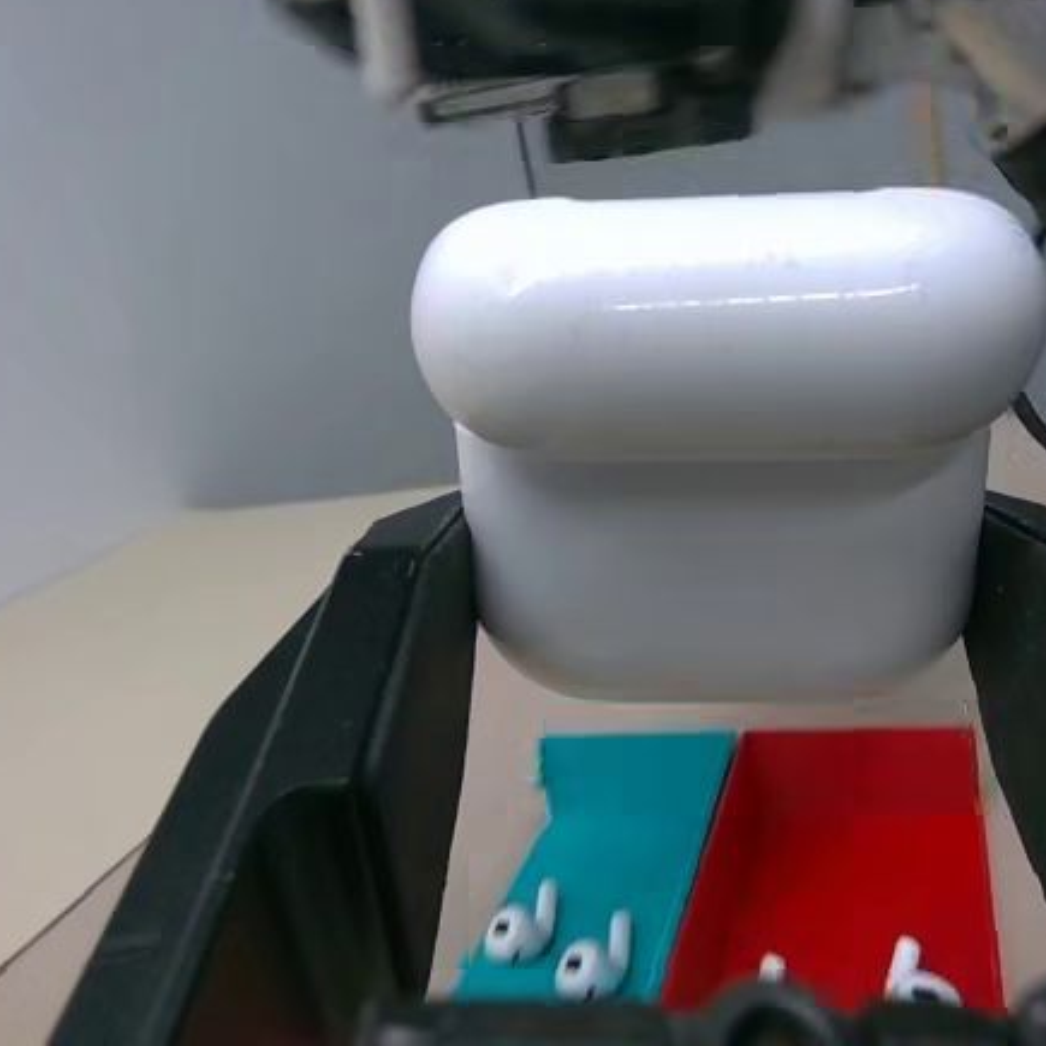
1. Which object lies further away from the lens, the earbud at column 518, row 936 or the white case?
The earbud is further away.
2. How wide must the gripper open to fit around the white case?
Just about 0.047 m.
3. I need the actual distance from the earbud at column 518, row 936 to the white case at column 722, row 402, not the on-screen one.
About 0.240 m apart.
